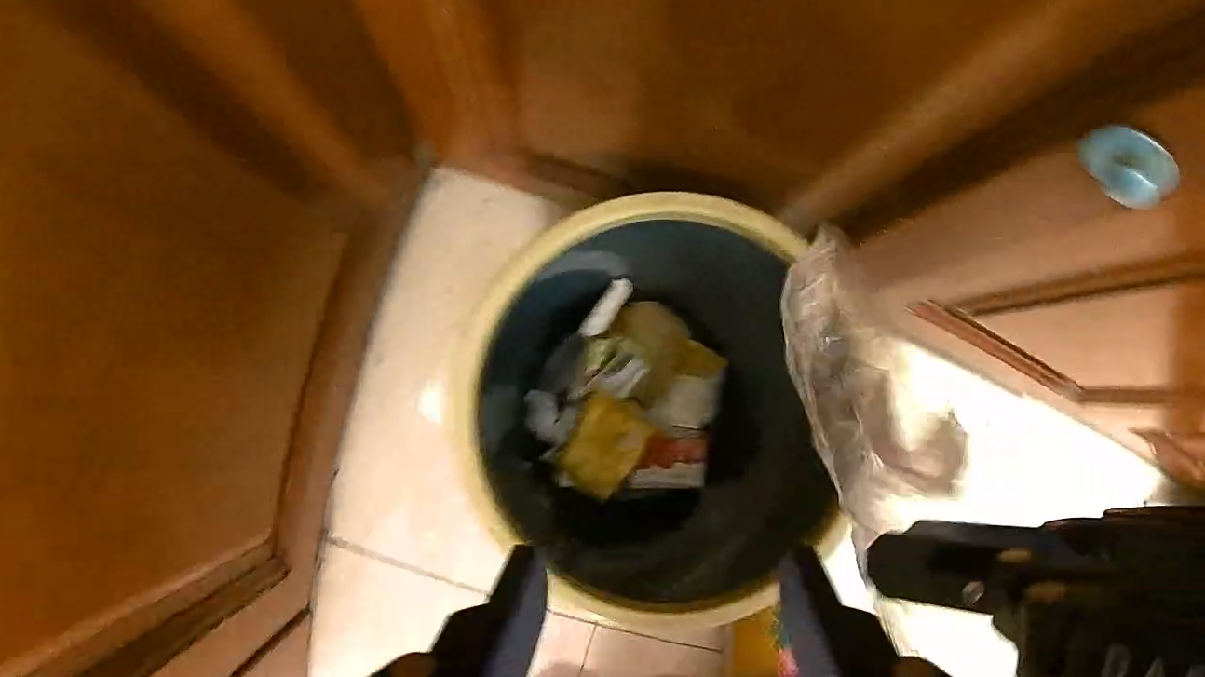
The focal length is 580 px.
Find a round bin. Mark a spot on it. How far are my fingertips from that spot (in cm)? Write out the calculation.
Where the fingertips would meet: at (653, 565), depth ≈ 13.1 cm
Round bin: at (702, 552), depth ≈ 39.6 cm
Ahead = object depth − fingertip depth = 39.6 − 13.1 = 26.5 cm
Right of the fingertips ≈ 3.4 cm
Down from the fingertips ≈ 6.2 cm
Straight-line distance = √(ahead² + right² + down²) = √(26.5² + 3.4² + 6.2²) = 27.4 cm
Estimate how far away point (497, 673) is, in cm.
8.6
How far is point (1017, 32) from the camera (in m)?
0.122
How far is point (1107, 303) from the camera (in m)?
0.274
